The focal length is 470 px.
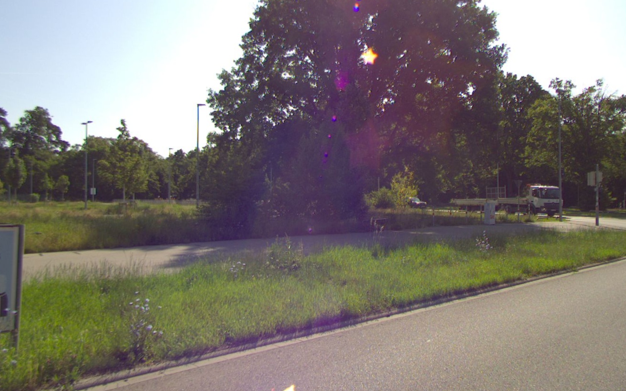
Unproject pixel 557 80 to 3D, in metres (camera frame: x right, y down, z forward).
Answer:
(27.32, -12.35, 52.36)

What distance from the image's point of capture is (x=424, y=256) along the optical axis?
10016 mm

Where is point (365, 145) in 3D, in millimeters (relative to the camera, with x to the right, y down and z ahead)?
(2535, -2338, 22797)

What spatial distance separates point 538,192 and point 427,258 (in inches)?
1346

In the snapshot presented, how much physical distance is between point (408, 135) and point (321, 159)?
761 inches

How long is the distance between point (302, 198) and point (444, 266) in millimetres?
9051

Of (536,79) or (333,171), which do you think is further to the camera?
(536,79)

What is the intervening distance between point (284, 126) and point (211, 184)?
15.4 m

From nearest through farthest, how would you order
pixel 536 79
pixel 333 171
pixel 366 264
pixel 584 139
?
pixel 366 264, pixel 333 171, pixel 584 139, pixel 536 79

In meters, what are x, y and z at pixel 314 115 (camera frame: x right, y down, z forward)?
(0.06, -4.76, 28.85)

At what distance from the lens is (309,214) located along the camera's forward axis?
736 inches

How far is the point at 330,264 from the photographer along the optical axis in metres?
8.71

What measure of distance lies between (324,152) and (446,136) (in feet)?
68.3

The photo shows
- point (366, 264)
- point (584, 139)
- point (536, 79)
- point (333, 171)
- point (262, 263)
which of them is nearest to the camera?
point (262, 263)

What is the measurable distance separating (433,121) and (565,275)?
23899 mm

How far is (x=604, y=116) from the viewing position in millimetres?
51640

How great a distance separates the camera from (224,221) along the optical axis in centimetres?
1506

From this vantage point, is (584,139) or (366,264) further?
(584,139)

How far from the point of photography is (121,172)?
105 feet

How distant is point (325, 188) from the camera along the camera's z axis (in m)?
17.6

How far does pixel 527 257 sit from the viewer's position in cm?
1006

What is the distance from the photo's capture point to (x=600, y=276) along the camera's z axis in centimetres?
917

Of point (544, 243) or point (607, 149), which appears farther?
point (607, 149)
